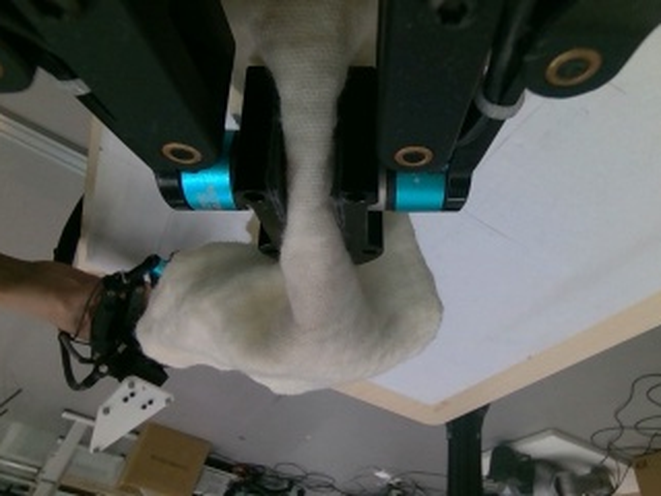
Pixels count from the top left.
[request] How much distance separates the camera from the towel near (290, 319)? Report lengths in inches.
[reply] The depth is 4.6 inches.
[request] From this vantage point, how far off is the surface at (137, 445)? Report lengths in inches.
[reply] 112.2 inches or so.
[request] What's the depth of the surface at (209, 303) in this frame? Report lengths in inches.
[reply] Its depth is about 4.9 inches.
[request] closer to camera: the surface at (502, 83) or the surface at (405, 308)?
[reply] The surface at (502, 83).
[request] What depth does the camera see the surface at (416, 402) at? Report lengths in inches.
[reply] Close to 26.9 inches.
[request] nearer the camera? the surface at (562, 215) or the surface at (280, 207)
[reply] The surface at (280, 207), by the look of it.
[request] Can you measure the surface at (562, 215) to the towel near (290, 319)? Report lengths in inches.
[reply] My estimate is 12.6 inches.
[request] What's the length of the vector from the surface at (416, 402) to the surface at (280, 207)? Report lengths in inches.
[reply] approx 26.0 inches
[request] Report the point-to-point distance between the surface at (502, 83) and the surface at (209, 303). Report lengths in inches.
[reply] Around 3.7 inches.
